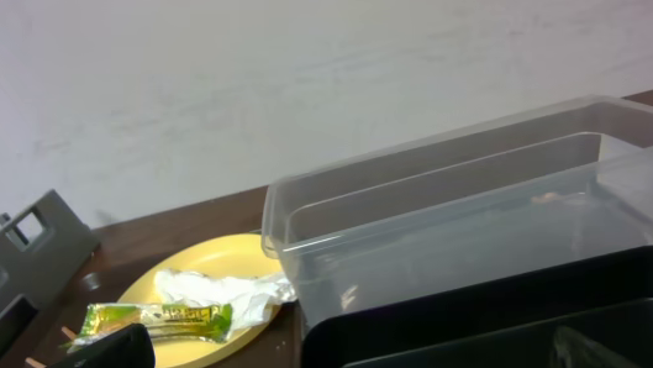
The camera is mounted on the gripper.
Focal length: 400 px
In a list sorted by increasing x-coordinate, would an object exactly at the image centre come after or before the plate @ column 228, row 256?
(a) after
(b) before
(a)
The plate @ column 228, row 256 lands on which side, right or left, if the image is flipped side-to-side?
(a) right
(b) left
(a)
